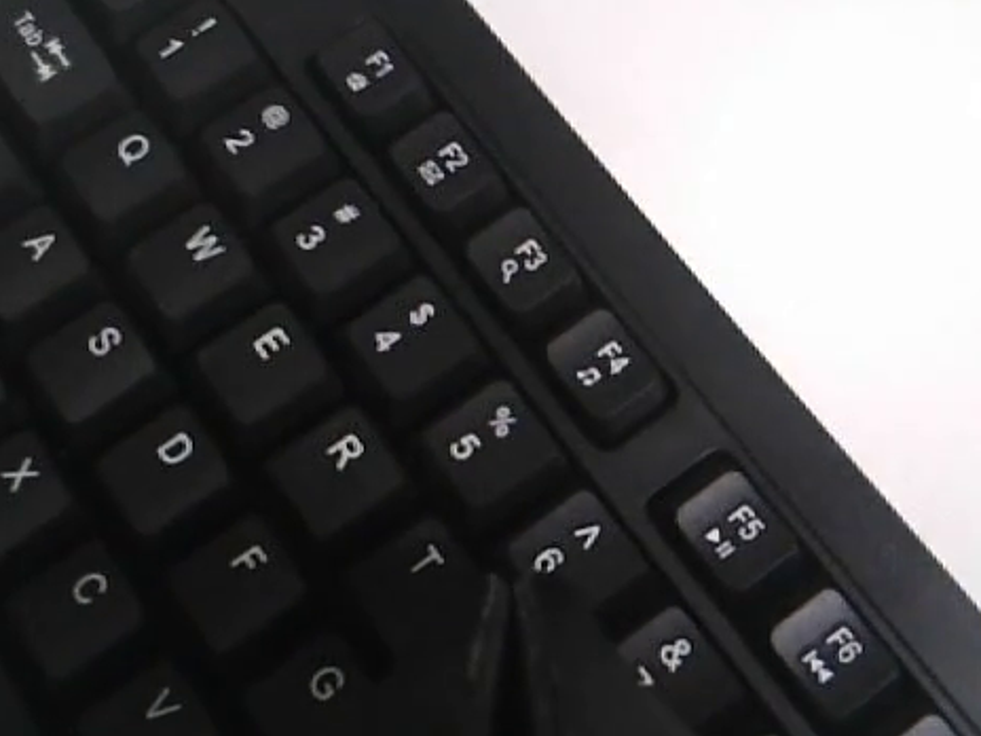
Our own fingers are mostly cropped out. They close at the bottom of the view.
1. how far sideways is the keyboard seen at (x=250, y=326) from the tool tip
Reply in plain English.
My estimate is 0.035 m left.
2. What's the depth of the keyboard in this frame? Reply in plain English.
Maybe 0.146 m.
